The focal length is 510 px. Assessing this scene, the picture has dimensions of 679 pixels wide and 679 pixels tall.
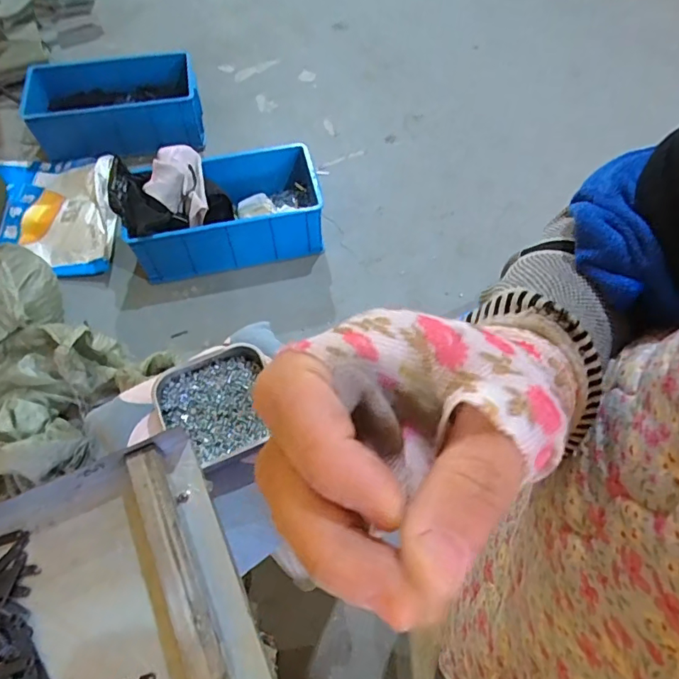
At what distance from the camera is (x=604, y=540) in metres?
0.20

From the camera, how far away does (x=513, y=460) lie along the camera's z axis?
0.13 meters

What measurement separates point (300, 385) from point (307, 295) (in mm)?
1543

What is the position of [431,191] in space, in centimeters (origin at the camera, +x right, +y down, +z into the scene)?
(30.7, -49.7, 171.0)

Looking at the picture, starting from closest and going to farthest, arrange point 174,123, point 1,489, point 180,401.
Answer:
point 180,401 < point 1,489 < point 174,123

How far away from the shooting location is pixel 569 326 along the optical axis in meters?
0.21

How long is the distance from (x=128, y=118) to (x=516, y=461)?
2.02 metres

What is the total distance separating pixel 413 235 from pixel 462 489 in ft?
5.38

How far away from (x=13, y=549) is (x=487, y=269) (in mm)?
1557

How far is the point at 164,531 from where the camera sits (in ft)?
1.45

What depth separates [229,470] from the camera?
0.75 meters

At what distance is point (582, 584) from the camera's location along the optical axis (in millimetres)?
209

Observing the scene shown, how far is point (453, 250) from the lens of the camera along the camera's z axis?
1716 millimetres

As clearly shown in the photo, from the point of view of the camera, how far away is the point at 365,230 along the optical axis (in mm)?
1786

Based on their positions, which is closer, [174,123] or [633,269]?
[633,269]

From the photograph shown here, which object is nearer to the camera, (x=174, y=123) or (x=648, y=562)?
(x=648, y=562)

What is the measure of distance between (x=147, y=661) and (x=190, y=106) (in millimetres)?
1805

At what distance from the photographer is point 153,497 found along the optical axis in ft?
1.50

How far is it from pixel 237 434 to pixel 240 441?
0.48 inches

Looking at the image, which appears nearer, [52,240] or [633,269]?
[633,269]

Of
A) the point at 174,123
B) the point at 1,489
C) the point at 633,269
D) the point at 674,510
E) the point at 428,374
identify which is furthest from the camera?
the point at 174,123

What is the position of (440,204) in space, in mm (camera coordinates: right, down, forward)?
(337, -450, 1705)

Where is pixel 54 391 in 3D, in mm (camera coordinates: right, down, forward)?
(-769, 140, 1379)
